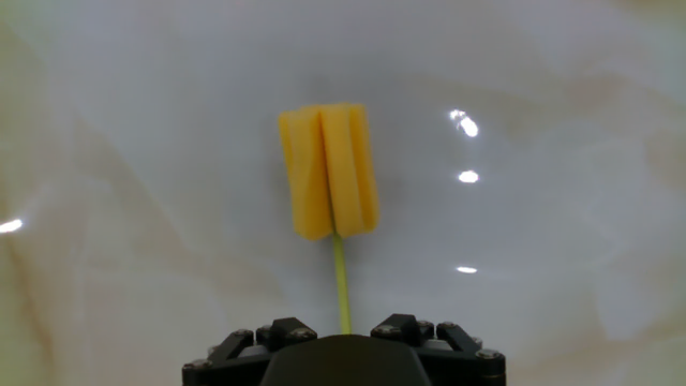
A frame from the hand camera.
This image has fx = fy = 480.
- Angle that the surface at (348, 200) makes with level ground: 17°
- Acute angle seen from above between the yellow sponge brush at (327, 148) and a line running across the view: 82°
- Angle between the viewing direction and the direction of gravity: 4°
